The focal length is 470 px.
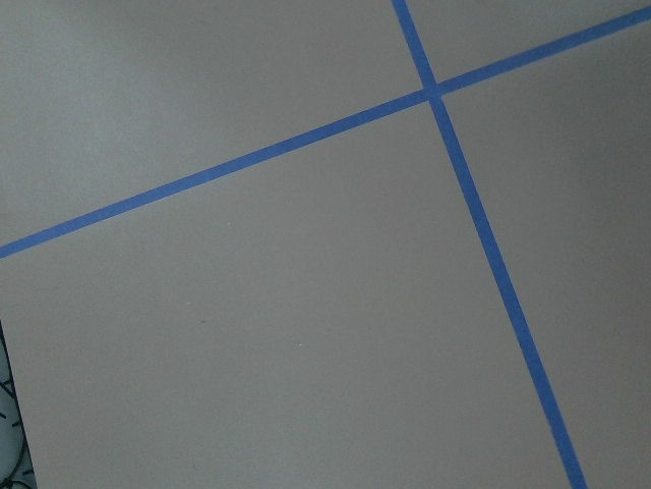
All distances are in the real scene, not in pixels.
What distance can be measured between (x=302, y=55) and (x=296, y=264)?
0.168 metres

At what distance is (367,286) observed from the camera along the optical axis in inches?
14.05

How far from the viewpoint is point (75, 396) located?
0.387 meters

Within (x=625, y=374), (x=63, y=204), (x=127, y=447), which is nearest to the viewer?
(x=625, y=374)

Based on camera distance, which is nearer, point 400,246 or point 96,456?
point 400,246

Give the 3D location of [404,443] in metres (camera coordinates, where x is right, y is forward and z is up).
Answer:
(0.057, 0.343, -0.142)

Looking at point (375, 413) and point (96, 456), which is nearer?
point (375, 413)

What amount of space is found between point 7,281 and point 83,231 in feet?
0.271

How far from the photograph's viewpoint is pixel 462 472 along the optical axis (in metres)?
0.335

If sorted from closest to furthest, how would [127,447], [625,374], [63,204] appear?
[625,374] → [127,447] → [63,204]

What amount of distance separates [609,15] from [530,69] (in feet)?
0.225

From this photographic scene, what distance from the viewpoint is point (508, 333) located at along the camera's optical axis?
1.109 ft

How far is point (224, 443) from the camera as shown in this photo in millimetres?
364

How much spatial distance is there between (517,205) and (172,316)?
0.278m

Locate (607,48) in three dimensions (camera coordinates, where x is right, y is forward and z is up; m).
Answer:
(0.206, 0.344, 0.145)

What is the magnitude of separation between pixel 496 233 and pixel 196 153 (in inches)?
9.61

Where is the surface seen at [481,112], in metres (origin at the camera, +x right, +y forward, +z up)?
(0.117, 0.355, 0.101)

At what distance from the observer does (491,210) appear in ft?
1.139

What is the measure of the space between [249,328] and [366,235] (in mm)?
116

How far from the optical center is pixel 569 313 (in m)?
0.333

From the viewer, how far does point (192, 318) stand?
377 mm

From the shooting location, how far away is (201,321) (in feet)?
1.231
